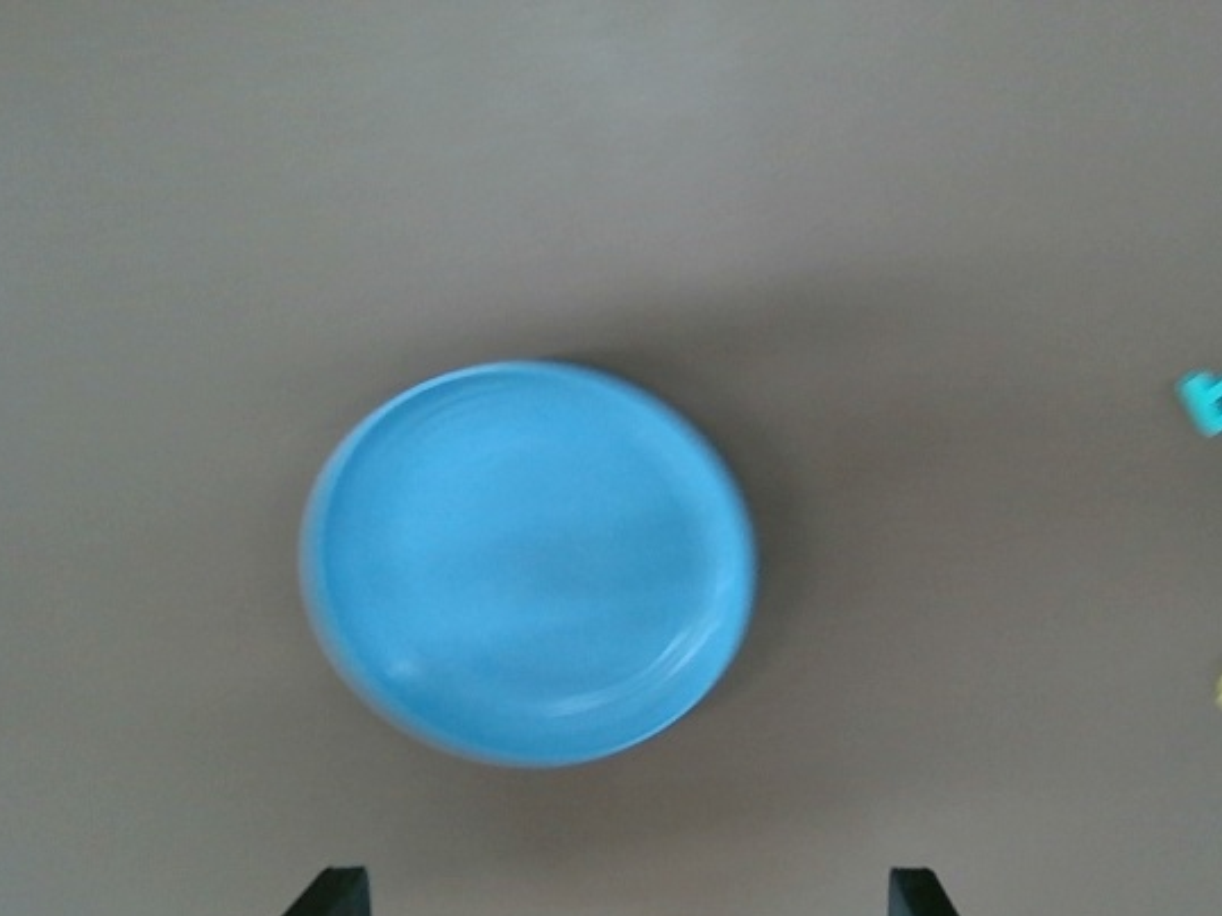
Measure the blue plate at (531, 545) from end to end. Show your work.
Real span ≈ 20.0 cm
Edges: (302, 563), (753, 563)
Apparent span = 753 − 302 = 451 px
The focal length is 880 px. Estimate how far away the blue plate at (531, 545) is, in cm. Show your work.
Depth = focal length × real span ÷ apparent span = 880 × 20.0 ÷ 451 = 39.0 cm
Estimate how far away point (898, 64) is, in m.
0.35
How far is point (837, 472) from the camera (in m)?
0.41
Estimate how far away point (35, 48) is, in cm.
32.9
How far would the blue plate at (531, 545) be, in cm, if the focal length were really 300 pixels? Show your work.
Depth = focal length × real span ÷ apparent span = 300 × 20.0 ÷ 451 = 13.3 cm
